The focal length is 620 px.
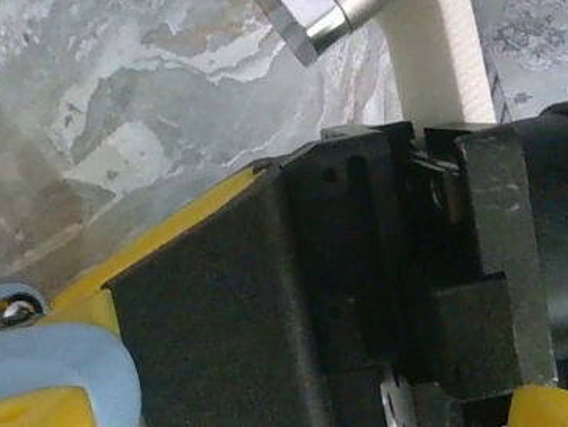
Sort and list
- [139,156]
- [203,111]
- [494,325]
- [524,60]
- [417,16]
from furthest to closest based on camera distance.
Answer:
1. [524,60]
2. [203,111]
3. [139,156]
4. [417,16]
5. [494,325]

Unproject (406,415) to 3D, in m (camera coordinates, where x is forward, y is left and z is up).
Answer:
(0.121, -0.024, -0.039)

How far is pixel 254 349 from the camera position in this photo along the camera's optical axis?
110mm

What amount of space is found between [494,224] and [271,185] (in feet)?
0.12

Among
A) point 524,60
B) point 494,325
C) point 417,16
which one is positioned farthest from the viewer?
point 524,60

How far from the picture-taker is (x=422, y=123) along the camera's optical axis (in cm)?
13.5

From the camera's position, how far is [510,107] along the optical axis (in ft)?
1.64

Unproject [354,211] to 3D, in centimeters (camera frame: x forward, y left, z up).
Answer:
(11.2, -1.3, 0.0)

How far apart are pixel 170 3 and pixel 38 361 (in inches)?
5.04

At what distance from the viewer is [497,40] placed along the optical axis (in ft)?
1.48

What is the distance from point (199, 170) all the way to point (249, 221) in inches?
4.00

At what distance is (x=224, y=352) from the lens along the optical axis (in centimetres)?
11.1

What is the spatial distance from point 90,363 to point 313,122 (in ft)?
0.57

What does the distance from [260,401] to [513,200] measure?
5.6 cm

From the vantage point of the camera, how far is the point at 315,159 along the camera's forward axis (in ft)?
0.36

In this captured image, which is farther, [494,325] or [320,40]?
[320,40]

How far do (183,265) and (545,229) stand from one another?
0.227 feet

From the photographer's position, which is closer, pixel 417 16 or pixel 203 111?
pixel 417 16

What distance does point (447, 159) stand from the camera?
107mm

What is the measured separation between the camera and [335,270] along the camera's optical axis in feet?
0.37

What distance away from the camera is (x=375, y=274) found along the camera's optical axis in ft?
0.37

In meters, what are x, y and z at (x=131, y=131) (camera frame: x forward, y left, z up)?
(0.180, 0.045, 0.024)

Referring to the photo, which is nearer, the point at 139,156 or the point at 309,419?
the point at 309,419
